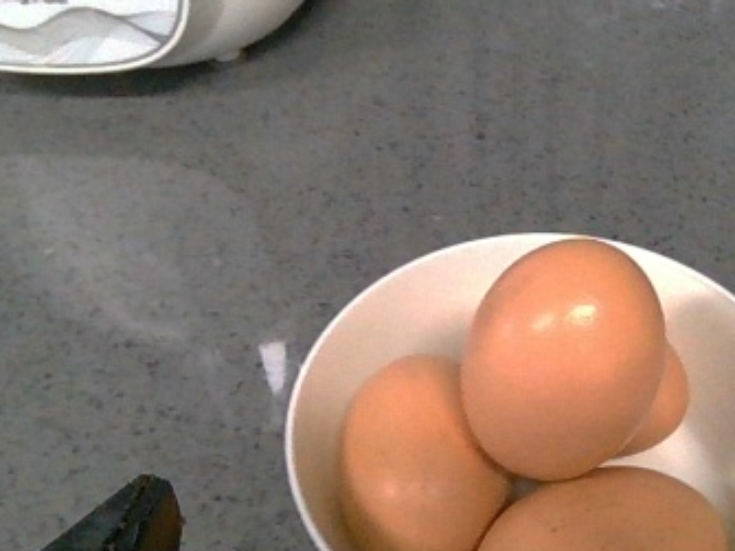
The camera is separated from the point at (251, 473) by 24.6 cm.
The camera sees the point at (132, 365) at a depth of 28.4 cm.
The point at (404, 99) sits 38.2 cm from the camera.
